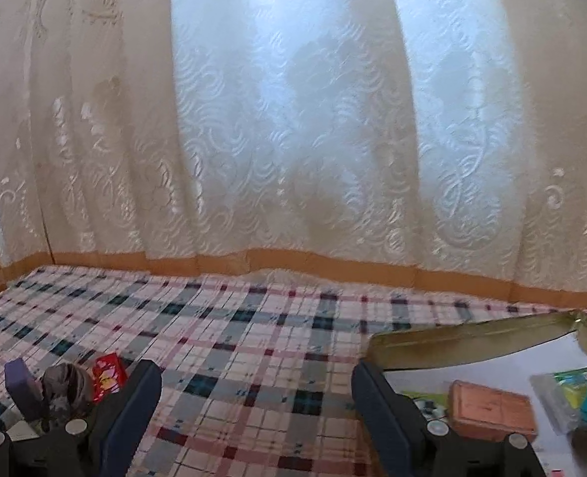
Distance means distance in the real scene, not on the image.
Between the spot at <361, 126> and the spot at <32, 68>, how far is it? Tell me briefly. The distance is about 20.3 inches.
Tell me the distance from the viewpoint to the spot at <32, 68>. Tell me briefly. Its depth is about 12.2 inches.
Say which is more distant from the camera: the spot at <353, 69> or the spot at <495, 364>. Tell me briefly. My answer is the spot at <353, 69>.
